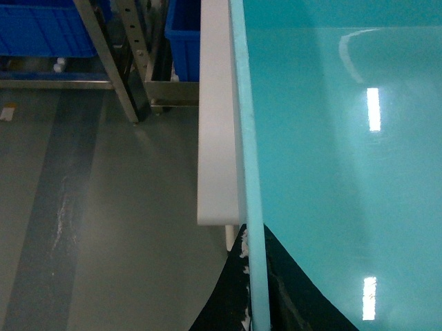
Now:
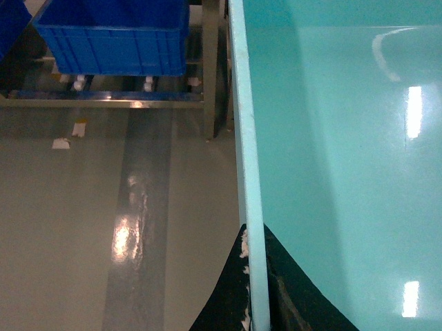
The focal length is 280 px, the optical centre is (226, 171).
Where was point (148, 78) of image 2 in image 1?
[59, 59]
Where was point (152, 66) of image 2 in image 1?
[61, 47]
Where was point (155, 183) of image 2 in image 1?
[78, 166]
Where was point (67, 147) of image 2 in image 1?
out of view
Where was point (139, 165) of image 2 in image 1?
[64, 149]
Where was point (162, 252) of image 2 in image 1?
[77, 233]
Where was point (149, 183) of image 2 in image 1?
[72, 166]
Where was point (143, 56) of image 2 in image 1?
[48, 36]
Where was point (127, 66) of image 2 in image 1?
[35, 46]
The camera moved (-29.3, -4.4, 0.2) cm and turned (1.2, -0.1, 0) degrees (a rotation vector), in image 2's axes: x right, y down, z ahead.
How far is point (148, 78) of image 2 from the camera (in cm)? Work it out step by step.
In image 1: (59, 59)
Lens distortion: small
Without the rotation = (59, 59) rotated by (-1.2, 0.1, 0) degrees = (61, 66)
Disparity in x = 61 - 148 = -87 px
Pixels from centre = 61 - 226 = -165 px
Depth = (focal length · move right - pixels from centre · move ahead) / disparity = (280 · (-29.3) - (-165) · 0.2) / (-87) = (-8204 - (-33)) / (-87) = -8171 / (-87) = 93.9 cm
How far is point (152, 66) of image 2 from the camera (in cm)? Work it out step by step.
In image 1: (61, 47)
Lens distortion: small
Without the rotation = (61, 47) rotated by (-1.2, 0.1, 0) degrees = (63, 54)
Disparity in x = 63 - 152 = -89 px
Pixels from centre = 63 - 226 = -163 px
Depth = (focal length · move right - pixels from centre · move ahead) / disparity = (280 · (-29.3) - (-163) · 0.2) / (-89) = (-8204 - (-32.6)) / (-89) = -8171.4 / (-89) = 91.8 cm
